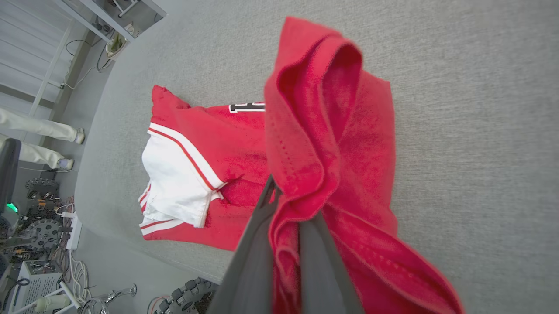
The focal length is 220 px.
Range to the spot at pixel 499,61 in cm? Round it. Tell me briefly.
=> Depth: 14 centimetres.
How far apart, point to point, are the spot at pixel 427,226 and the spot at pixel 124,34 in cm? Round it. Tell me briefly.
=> Estimated: 159 centimetres.
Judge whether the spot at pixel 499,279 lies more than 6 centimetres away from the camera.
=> yes
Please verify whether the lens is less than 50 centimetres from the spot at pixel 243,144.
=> yes
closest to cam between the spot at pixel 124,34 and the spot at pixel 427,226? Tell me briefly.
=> The spot at pixel 427,226.
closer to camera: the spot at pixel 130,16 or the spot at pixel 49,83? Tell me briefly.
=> the spot at pixel 130,16
